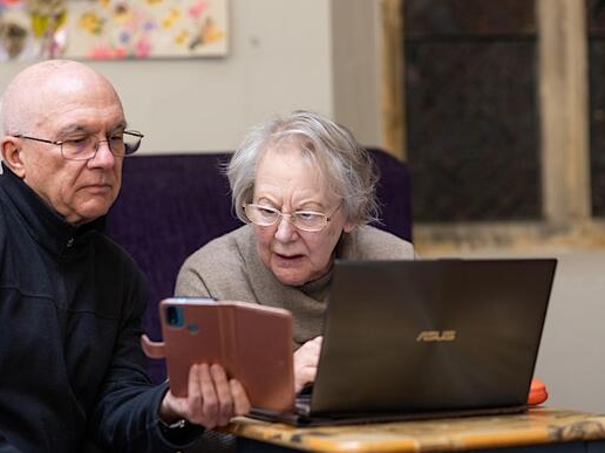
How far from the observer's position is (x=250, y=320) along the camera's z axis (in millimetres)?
2141

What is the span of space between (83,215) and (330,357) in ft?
2.12

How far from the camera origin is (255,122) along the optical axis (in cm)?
394

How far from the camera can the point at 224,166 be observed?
346cm

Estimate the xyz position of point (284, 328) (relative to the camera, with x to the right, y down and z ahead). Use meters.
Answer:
(-0.03, 0.14, 2.09)

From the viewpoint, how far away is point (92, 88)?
2562 millimetres

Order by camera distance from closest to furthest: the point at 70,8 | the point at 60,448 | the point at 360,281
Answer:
1. the point at 360,281
2. the point at 60,448
3. the point at 70,8

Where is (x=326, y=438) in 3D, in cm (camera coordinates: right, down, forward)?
(3, 29, 202)

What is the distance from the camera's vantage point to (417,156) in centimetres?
443

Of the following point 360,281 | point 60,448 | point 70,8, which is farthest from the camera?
point 70,8

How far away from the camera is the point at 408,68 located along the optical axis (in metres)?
4.42

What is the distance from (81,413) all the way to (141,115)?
1.43 m

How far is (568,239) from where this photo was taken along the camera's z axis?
14.6 feet

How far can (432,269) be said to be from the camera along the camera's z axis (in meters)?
2.17

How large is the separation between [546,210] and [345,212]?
1756 mm

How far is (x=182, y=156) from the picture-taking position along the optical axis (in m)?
3.48

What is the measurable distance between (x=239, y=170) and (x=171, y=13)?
3.88 ft

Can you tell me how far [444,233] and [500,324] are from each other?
7.12ft

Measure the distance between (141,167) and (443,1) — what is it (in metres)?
1.38

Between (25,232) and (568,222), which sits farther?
(568,222)

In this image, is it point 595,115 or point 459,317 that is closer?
point 459,317

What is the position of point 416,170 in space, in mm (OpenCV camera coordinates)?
(344, -169, 4435)

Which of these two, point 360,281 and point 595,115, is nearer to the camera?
point 360,281
